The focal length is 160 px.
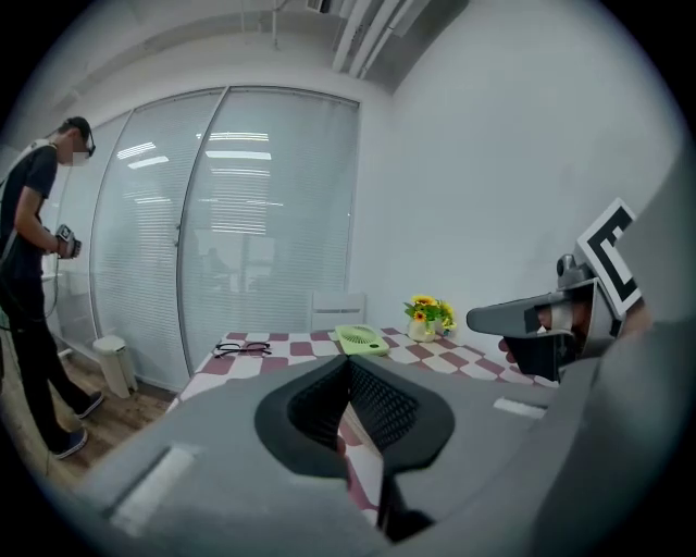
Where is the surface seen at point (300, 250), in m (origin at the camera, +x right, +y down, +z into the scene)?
(-0.289, -0.163, 0.974)

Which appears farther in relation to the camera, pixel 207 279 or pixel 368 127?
pixel 368 127

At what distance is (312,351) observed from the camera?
1.402ft

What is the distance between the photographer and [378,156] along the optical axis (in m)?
1.047

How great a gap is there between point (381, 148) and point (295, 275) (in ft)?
3.714

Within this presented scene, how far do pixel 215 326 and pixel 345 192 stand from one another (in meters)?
1.214

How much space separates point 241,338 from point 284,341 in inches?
5.34

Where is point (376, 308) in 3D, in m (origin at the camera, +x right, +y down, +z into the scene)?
(0.199, 0.215, 1.110)

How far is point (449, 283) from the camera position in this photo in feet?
1.991

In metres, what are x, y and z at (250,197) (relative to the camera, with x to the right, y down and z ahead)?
(-0.593, -0.488, 0.857)

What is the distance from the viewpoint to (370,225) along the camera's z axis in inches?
41.71

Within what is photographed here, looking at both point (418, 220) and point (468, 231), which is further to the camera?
point (418, 220)

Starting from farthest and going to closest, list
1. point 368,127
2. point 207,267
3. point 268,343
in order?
point 368,127
point 207,267
point 268,343

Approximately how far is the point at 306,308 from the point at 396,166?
1159mm

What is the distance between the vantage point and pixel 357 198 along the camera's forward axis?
1.023m

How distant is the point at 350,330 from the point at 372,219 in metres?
0.798

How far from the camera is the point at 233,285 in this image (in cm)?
86.9

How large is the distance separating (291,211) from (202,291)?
743 mm

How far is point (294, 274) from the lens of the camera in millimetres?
972

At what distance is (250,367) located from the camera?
0.318 metres

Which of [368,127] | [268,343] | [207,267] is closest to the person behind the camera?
[268,343]

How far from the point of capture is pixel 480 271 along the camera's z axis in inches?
19.12
